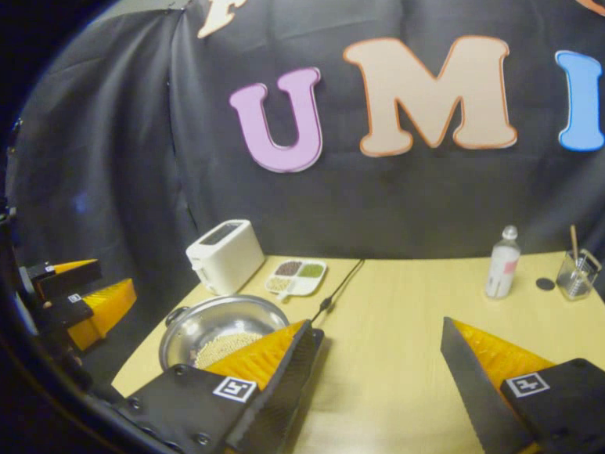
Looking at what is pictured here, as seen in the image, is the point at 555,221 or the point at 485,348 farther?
the point at 555,221

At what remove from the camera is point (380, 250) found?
681 millimetres

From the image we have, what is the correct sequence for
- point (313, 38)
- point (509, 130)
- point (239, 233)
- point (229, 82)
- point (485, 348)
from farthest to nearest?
point (239, 233) > point (229, 82) > point (313, 38) > point (509, 130) > point (485, 348)

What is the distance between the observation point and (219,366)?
0.100m

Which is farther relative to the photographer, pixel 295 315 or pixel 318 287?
pixel 318 287

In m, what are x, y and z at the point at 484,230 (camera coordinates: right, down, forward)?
(0.462, 0.014, 0.520)

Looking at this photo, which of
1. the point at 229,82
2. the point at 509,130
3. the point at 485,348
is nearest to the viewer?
the point at 485,348

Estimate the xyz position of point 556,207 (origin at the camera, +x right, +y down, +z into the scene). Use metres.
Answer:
(0.630, -0.056, 0.390)

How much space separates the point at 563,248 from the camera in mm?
426

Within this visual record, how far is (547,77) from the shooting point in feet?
0.815

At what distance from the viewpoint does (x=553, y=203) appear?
0.389m

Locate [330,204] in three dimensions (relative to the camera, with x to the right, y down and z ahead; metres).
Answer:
(0.073, -0.066, 0.654)

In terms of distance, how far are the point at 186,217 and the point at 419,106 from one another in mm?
848

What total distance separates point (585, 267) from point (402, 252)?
0.509 m

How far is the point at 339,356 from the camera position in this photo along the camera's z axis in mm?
431

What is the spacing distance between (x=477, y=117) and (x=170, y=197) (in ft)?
3.118

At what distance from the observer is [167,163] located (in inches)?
30.50

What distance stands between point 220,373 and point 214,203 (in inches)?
30.41

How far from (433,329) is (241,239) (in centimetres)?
55.7

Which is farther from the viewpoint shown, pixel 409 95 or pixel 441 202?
pixel 441 202

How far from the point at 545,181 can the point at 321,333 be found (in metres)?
0.657

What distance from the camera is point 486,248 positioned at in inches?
21.36

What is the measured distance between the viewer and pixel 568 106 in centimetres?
25.3
